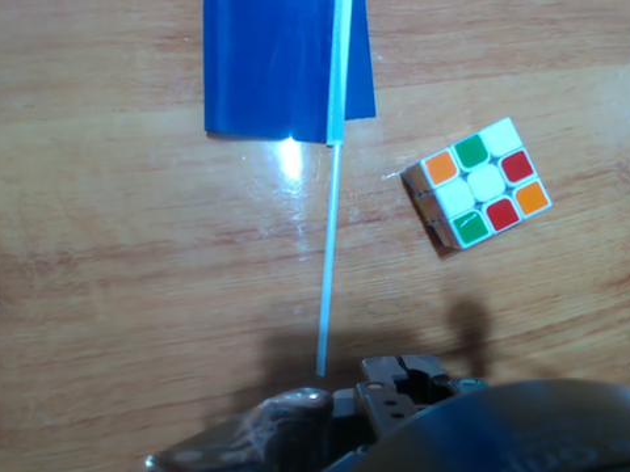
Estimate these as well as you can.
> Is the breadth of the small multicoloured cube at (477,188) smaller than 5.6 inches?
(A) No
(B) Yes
(B) Yes
